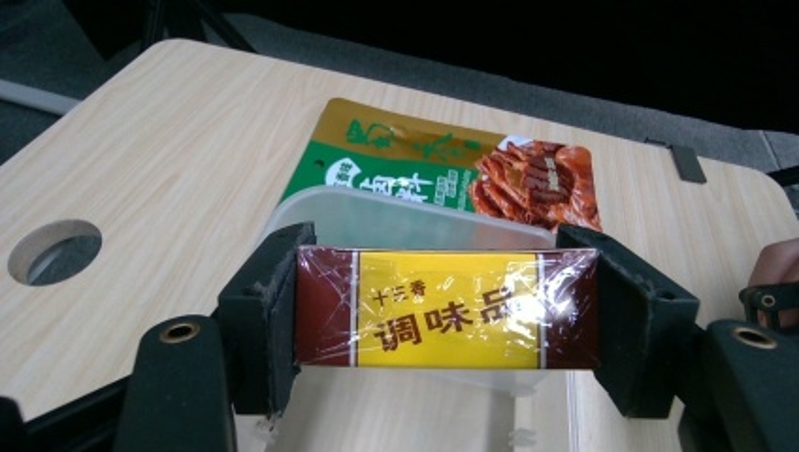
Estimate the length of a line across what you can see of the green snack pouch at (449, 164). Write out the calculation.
True size ≈ 23.3 cm
Edges: (306, 148), (592, 181)
Size in the image = √((592 − 306)² + (181 − 148)²) = 288 px
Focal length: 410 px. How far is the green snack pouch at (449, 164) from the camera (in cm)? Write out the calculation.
Depth = focal length × true size / size in the image = 410 × 23.3 / 288 = 33.2 cm
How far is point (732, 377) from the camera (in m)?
0.055
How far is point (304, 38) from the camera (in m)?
1.630
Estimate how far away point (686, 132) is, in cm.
148.5
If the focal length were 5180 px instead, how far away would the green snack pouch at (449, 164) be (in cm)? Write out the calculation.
Depth = focal length × true size / size in the image = 5180 × 23.3 / 288 = 419.1 cm
